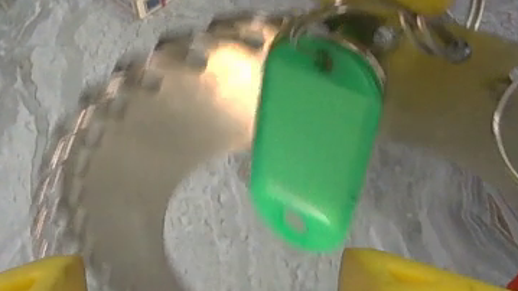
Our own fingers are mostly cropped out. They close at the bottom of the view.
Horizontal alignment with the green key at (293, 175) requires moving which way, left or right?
right

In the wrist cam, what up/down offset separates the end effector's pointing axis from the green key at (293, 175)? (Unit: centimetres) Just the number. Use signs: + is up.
1.1

